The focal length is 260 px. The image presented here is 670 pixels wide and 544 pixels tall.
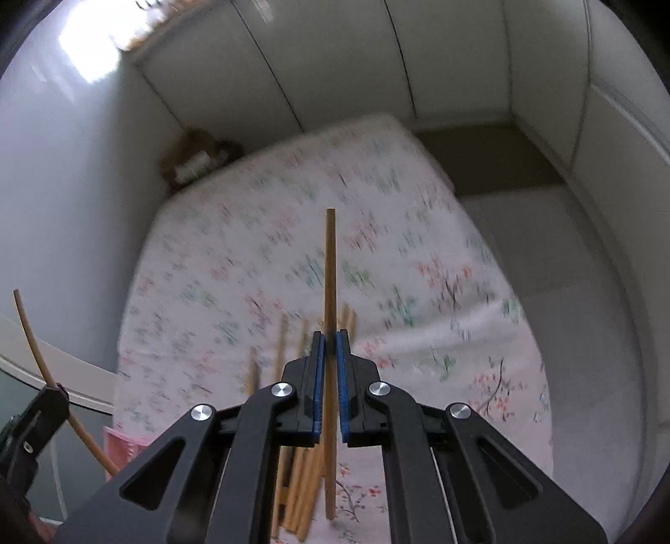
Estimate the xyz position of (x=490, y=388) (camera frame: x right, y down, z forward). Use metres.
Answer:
(0.131, 0.091, 0.167)

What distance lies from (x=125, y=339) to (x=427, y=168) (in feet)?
1.866

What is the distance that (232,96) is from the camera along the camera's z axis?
660 mm

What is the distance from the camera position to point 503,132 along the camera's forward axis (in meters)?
0.704

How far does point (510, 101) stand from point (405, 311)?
0.988m

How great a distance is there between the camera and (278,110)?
726mm

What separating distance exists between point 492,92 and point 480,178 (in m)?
0.381

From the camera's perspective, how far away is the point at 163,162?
0.624 metres

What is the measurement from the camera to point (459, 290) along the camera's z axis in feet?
0.719

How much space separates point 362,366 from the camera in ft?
0.306

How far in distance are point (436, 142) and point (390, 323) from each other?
32.48 inches

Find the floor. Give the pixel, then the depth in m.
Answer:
(524, 209), 0.550 m

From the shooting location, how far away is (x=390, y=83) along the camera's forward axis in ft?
2.099

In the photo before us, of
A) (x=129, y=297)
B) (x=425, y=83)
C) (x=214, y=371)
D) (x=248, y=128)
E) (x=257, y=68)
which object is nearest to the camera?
(x=214, y=371)

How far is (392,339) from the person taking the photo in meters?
0.223

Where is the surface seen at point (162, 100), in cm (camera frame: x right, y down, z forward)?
(-60.0, -63.4, 60.9)

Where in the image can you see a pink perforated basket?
(126,444)

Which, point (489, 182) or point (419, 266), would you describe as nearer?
point (419, 266)

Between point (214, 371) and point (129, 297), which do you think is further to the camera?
point (129, 297)
